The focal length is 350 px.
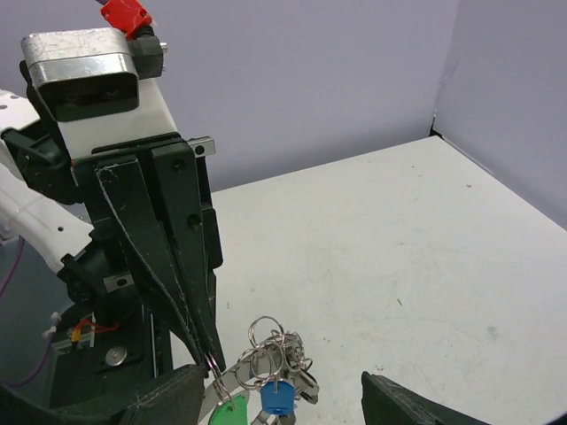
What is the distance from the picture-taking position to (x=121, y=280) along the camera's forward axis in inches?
8.83

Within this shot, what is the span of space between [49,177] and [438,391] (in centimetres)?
48.1

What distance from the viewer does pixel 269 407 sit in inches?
7.56

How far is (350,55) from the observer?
28.04 inches

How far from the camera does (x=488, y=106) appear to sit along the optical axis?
0.729 m

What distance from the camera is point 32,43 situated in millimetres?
136

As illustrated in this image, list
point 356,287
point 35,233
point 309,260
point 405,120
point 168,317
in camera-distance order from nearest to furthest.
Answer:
1. point 168,317
2. point 35,233
3. point 356,287
4. point 309,260
5. point 405,120

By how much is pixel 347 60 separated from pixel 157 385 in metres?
0.741

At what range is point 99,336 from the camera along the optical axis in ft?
1.679

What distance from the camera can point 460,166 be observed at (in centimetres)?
76.2

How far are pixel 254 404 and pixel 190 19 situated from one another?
596 mm

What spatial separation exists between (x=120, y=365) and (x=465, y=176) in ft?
2.374

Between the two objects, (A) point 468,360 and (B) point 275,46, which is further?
(B) point 275,46

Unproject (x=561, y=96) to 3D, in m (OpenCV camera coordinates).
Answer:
(0.470, -0.194, 0.580)

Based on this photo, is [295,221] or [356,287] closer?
[356,287]

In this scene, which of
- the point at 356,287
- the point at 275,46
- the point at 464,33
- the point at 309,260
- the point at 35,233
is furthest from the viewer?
the point at 464,33

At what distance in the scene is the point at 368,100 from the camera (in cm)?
79.6

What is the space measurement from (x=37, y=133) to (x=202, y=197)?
0.185m

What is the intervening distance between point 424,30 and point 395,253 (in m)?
0.486

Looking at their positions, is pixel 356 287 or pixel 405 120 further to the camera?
pixel 405 120

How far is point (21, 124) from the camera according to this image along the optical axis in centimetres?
29.5

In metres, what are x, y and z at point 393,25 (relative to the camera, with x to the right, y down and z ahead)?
(0.227, -0.377, 0.700)

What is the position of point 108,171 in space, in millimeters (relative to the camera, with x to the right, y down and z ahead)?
(-85, -20, 170)
